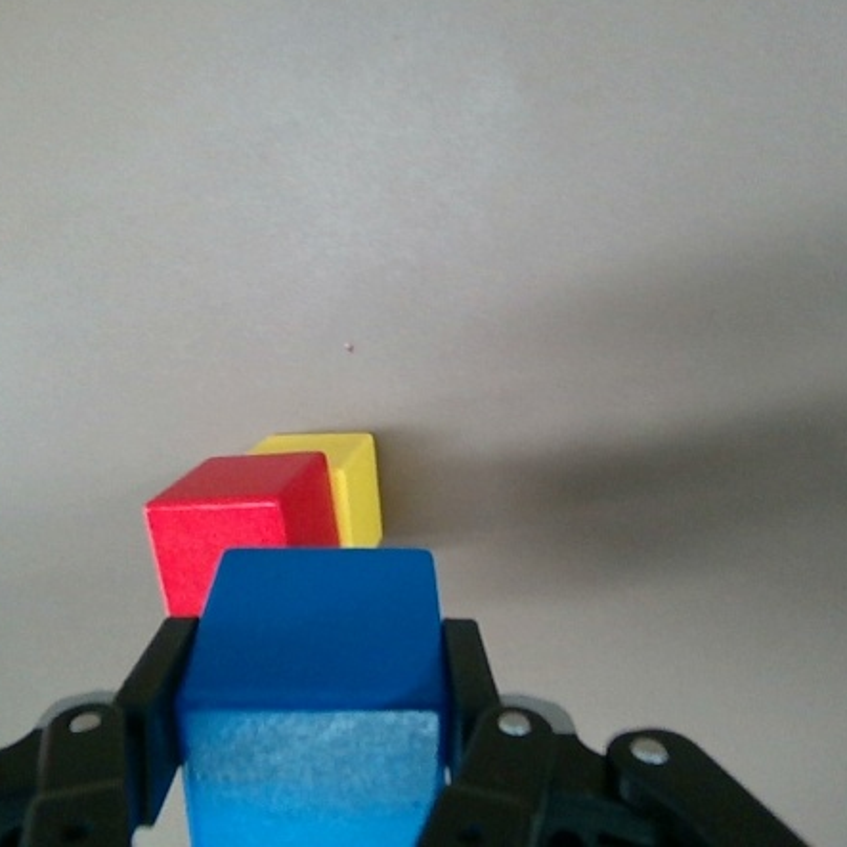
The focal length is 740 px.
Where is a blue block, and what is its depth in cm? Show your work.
Pixel: (312, 698)
Opposite edges: (178, 697), (446, 697)
Apparent size = 446 - 178 = 268 px
Actual size ≈ 4.7 cm
Depth = focal length · actual size / apparent size = 740 · 4.7 / 268 = 13.0 cm
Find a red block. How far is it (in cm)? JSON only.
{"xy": [239, 501], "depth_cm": 22.3}
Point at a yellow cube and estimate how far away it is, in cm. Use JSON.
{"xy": [350, 454], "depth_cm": 29.3}
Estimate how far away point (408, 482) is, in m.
0.322
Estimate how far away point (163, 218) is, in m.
0.322
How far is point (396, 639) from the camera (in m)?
0.143
